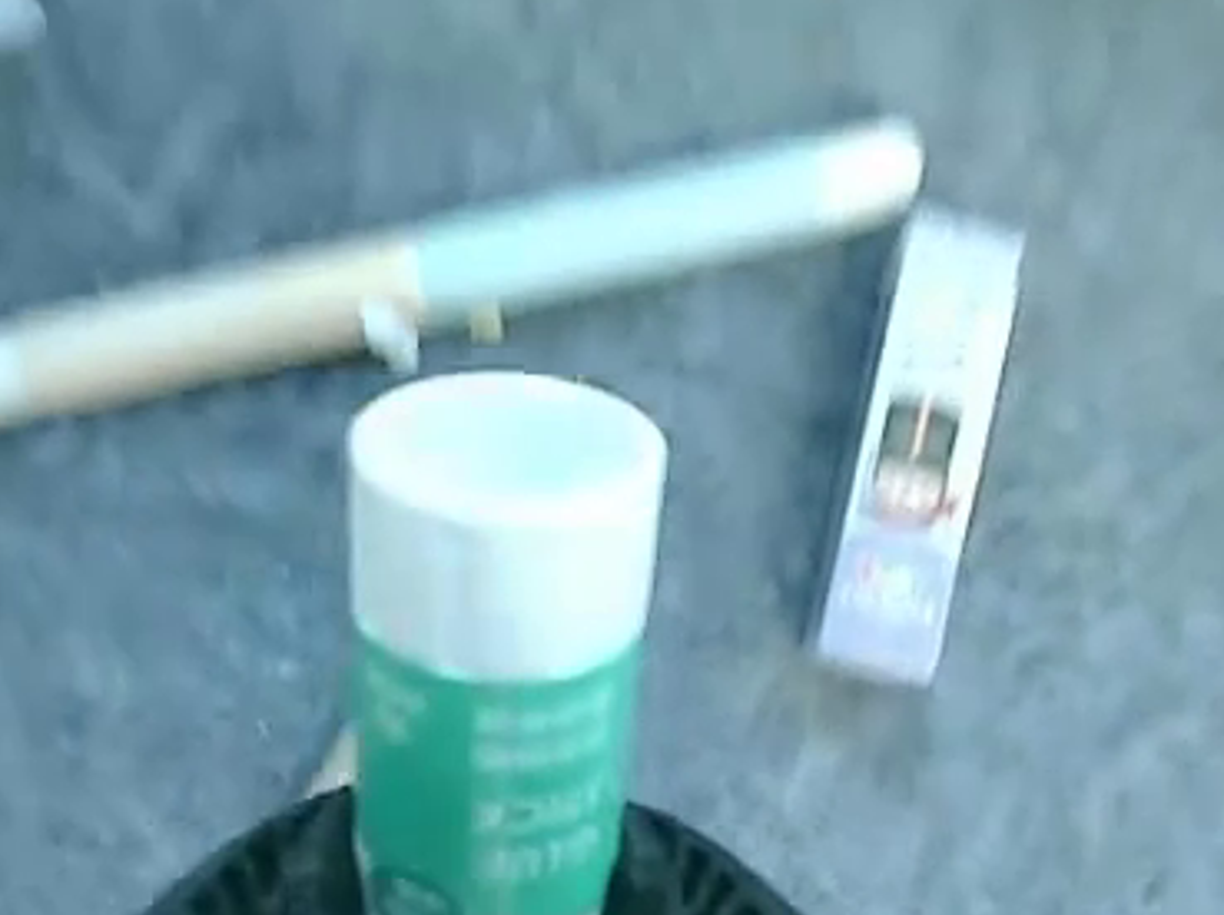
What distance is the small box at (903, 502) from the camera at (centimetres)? About 20 centimetres from the camera.
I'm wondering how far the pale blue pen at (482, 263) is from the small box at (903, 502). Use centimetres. Looks like 7 centimetres.
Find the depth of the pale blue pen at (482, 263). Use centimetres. The camera is 21 centimetres from the pale blue pen at (482, 263).
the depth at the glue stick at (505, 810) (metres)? Approximately 0.11 metres.
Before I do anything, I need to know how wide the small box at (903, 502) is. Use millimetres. I'd put it at 17 millimetres.
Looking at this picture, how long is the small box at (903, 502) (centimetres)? Probably 6 centimetres.
